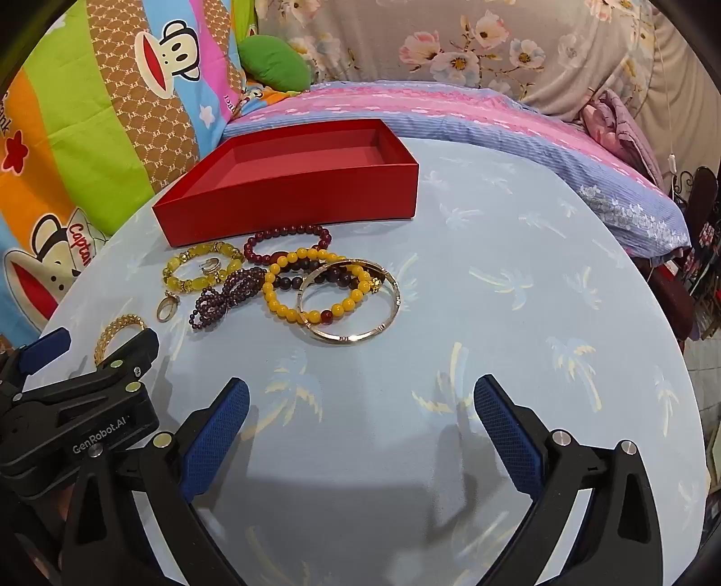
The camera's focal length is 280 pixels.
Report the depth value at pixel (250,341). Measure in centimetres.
Roughly 15.7 cm

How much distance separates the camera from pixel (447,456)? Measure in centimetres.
Roughly 10.9 cm

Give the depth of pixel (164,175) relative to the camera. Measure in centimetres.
Roughly 36.0 cm

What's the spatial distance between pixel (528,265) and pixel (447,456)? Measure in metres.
Roughly 0.160 m

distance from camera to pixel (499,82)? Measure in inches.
Roughly 32.8 in

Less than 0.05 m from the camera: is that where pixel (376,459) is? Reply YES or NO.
NO

